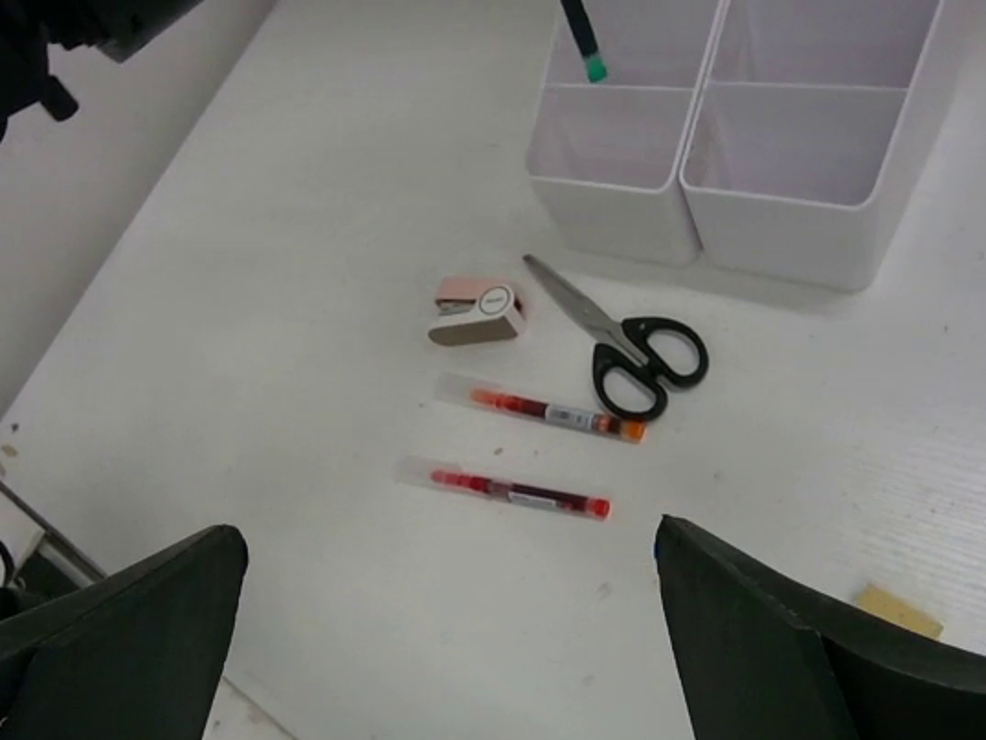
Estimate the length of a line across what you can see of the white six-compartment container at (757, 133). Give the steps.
Physical size ~ 20.4 cm
Opposite edges: (544, 92), (929, 148)
Size in the image = sqrt((929 - 544)**2 + (148 - 92)**2) = 389 px
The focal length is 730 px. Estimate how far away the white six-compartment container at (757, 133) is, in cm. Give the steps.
Distance = focal length * physical size / size in the image = 730 * 20.4 / 389 = 38.3 cm
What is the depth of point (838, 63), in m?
0.368
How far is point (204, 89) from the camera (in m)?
0.798
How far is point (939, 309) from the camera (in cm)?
35.8
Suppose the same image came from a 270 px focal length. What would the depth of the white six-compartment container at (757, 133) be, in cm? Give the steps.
Distance = focal length * physical size / size in the image = 270 * 20.4 / 389 = 14.2 cm
